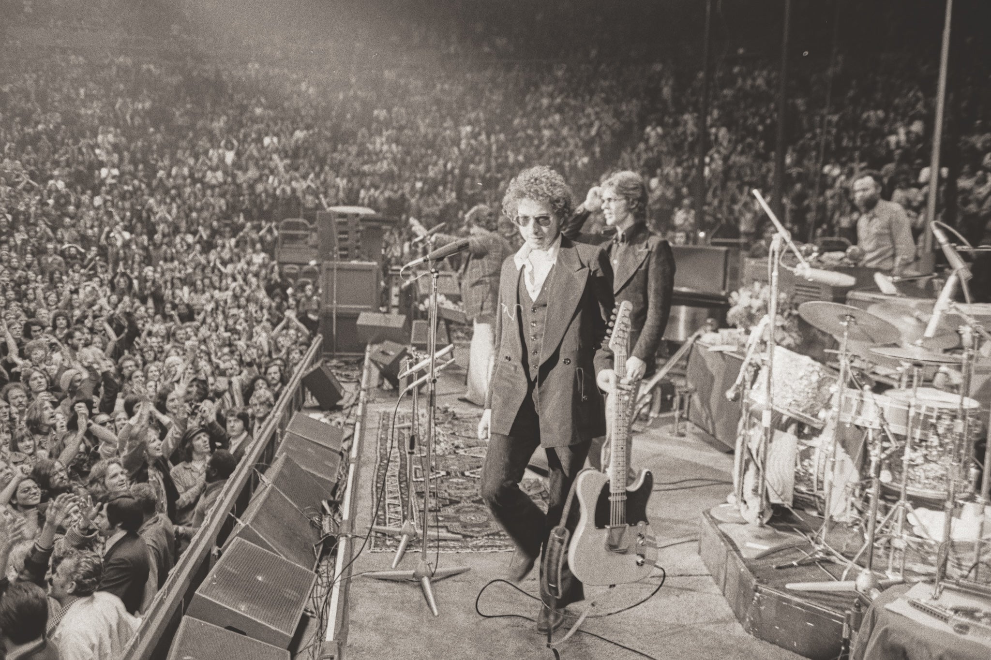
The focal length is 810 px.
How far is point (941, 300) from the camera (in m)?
3.08
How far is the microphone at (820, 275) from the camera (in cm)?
365.6
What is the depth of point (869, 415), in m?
3.26
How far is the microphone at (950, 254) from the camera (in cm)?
304.9
